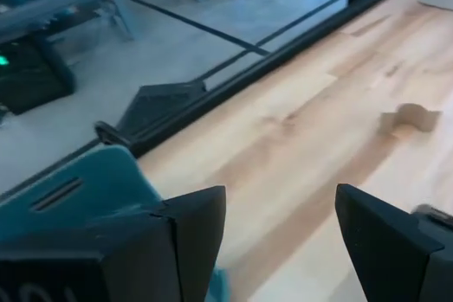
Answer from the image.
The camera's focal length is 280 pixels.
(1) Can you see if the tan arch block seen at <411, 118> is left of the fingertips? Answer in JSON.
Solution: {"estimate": false}
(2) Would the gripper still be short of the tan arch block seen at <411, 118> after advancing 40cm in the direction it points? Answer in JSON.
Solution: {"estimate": false}
